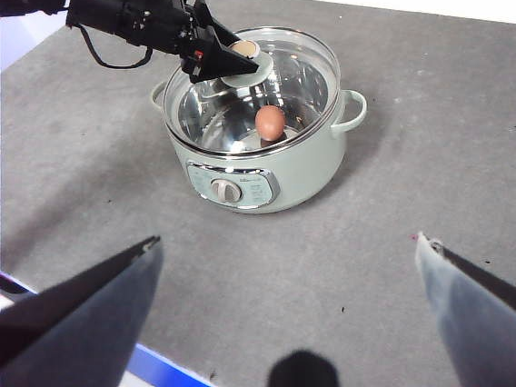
- Could you work out how far sideways the hand has to go to line up with the pot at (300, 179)?
- 0.4 cm to the right.
- Along the gripper's pointing direction, would the pot lie beyond a 30 cm advance? (Y/N)
- Y.
